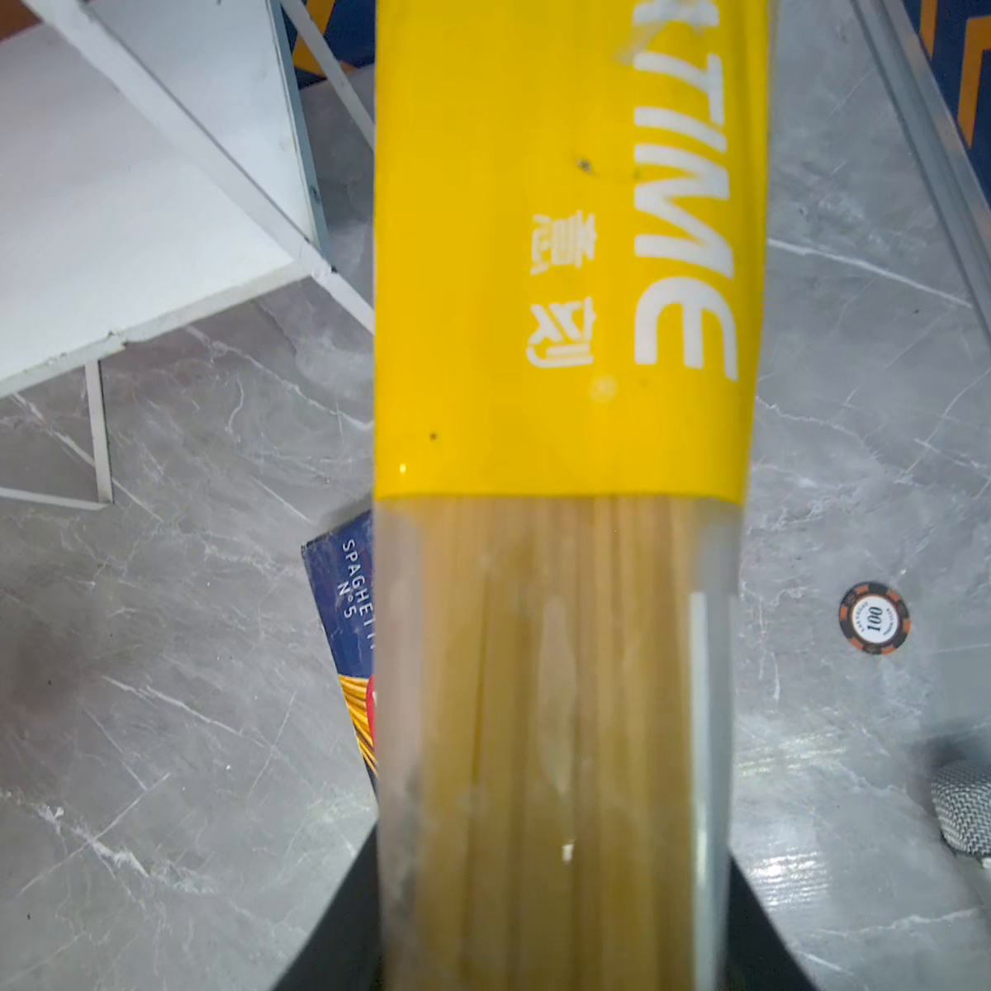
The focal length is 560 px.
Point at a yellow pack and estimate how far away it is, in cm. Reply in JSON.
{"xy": [571, 121], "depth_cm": 7.9}
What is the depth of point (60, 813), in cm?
40.4
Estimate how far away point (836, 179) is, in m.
0.401
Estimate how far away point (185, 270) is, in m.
0.270
